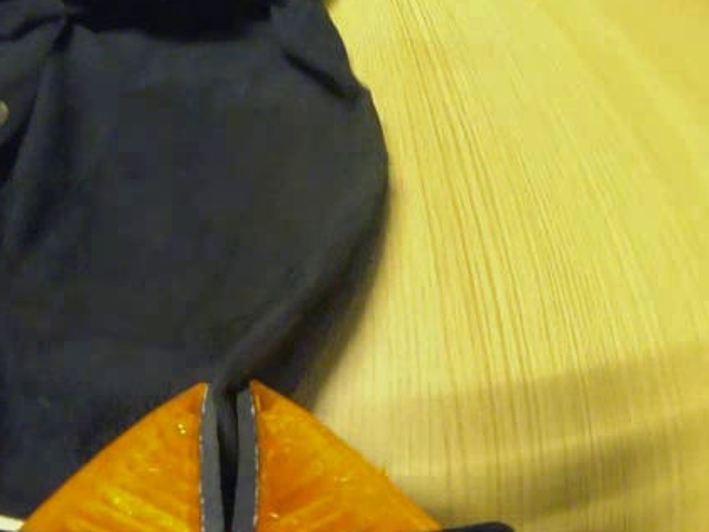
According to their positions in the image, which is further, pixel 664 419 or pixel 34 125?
pixel 34 125

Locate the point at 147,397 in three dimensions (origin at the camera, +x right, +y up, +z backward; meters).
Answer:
(-0.061, -0.047, -0.158)

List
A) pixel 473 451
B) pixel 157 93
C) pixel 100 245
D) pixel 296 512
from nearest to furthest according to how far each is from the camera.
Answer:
pixel 296 512, pixel 473 451, pixel 100 245, pixel 157 93

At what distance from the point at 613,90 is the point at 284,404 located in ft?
0.888

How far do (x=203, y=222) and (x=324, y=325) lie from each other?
0.067 meters

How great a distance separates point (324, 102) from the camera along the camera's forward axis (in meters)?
0.254

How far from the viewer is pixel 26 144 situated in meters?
0.213

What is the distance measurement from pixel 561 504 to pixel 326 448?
8.9 cm

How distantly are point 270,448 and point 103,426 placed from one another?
0.067 metres

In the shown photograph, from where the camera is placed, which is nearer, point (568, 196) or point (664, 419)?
point (664, 419)

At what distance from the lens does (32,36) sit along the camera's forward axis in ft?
0.897

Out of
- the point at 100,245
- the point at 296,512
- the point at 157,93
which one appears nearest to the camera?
the point at 296,512

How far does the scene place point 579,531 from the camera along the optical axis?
0.478ft

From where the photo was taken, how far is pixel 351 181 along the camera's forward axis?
0.222 m

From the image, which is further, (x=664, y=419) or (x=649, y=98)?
(x=649, y=98)

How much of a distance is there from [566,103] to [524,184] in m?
0.080

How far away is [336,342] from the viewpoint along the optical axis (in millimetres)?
183

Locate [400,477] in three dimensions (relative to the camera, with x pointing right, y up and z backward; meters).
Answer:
(0.017, -0.071, -0.156)

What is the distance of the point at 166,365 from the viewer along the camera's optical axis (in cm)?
16.6

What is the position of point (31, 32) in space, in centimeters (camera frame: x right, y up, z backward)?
(-19.7, 16.8, -27.8)

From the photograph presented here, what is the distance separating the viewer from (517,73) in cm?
28.6

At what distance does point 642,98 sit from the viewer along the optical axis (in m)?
0.283

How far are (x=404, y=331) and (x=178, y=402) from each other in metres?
0.083
